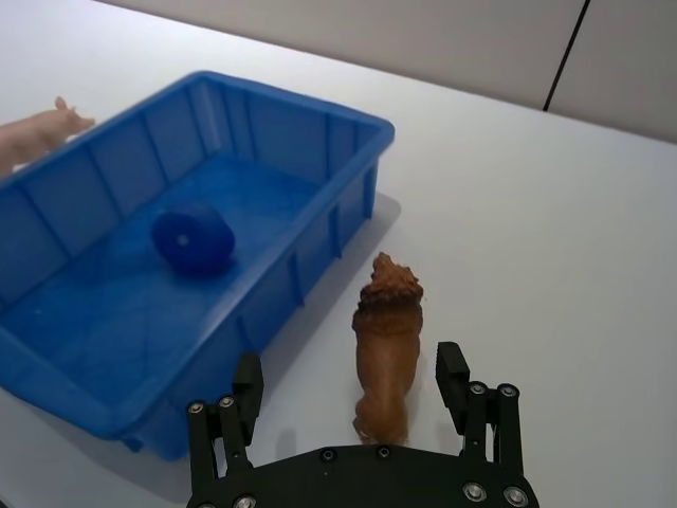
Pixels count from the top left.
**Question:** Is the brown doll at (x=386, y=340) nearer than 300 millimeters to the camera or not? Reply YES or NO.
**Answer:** YES

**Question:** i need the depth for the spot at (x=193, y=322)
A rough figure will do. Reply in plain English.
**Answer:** The spot at (x=193, y=322) has a depth from the camera of 26 centimeters.

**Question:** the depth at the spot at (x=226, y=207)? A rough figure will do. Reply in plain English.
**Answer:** The spot at (x=226, y=207) appears at a camera distance of 33 centimeters.

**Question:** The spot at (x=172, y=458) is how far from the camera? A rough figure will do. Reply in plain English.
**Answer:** From where the picture was taken, the spot at (x=172, y=458) is about 20 centimeters away.

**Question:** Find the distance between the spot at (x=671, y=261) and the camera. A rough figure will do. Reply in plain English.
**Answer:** The spot at (x=671, y=261) has a depth from the camera of 29 centimeters.

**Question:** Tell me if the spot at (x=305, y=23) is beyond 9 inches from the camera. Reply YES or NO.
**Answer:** YES

